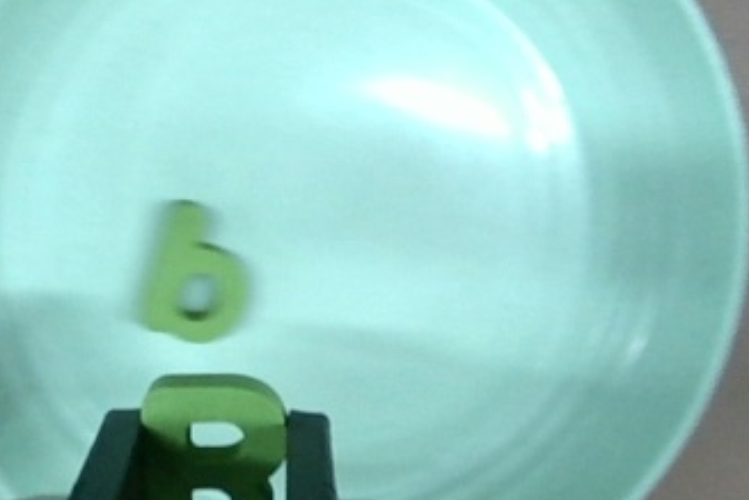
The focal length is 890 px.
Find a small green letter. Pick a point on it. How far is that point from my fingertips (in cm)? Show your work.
Where the fingertips would meet: at (214, 490), depth ≈ 16.4 cm
Small green letter: at (195, 294), depth ≈ 22.1 cm
Forward = object depth - fingertip depth = 22.1 - 16.4 = 5.7 cm
Right of the fingertips ≈ -0.8 cm
Down from the fingertips ≈ -2.7 cm
Straight-line distance = √(forward² + right² + down²) = √(5.7² + (-0.8)² + (-2.7)²) = 6.4 cm
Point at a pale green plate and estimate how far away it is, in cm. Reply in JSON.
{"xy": [358, 28], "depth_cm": 22.1}
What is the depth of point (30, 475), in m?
0.205
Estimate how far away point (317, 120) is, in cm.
22.3
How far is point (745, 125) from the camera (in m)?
0.243
